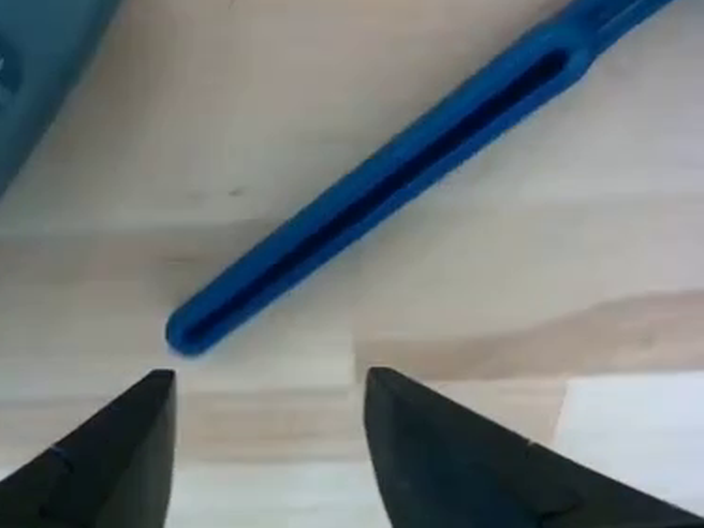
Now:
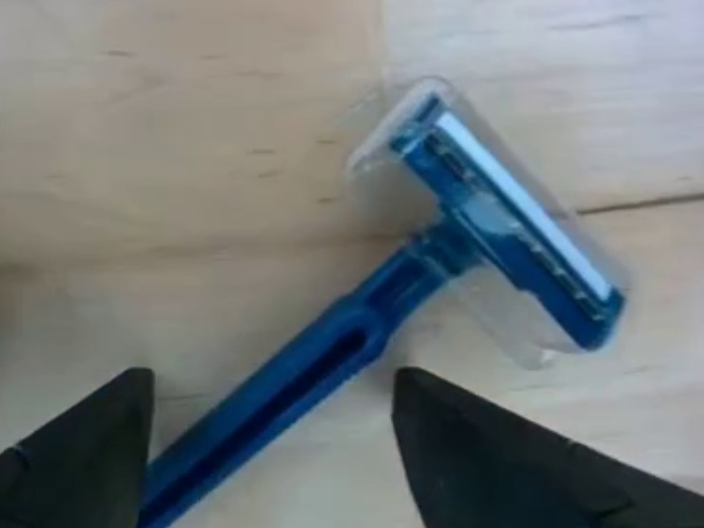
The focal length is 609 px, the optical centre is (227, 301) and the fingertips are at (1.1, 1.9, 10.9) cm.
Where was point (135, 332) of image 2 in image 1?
[300, 62]
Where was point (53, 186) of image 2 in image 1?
out of view
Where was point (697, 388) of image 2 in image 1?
out of view
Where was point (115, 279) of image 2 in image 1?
out of view
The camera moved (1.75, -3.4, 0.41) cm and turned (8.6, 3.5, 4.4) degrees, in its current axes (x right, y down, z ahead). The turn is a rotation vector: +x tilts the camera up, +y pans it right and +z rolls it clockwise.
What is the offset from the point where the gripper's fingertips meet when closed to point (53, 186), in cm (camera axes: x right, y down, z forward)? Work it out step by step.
Match in image 1: out of view, so can't triangulate
Depth ≈ 9.1 cm
Right of the camera = (x − centre x) × depth / focal length = (53 − 227) × 9.1 / 609 = -2.6 cm
Down from the camera = (y − centre y) × depth / focal length = (186 − 301) × 9.1 / 609 = -1.7 cm
Offset = (right, down, depth) − fingertips = (-2.6, -1.7, 9.1) − (1.1, 1.9, 10.9) = (-3.7, -3.6, -1.8) cm
Between the fingers? no
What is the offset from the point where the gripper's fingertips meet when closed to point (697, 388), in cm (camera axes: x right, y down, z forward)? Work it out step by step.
Match in image 1: out of view, so can't triangulate
Depth ≈ 11.9 cm
Right of the camera = (x − centre x) × depth / focal length = (697 − 227) × 11.9 / 609 = 9.2 cm
Down from the camera = (y − centre y) × depth / focal length = (388 − 301) × 11.9 / 609 = 1.7 cm
Offset = (right, down, depth) − fingertips = (9.2, 1.7, 11.9) − (1.1, 1.9, 10.9) = (8.1, -0.2, 1.0) cm
Between the fingers? no
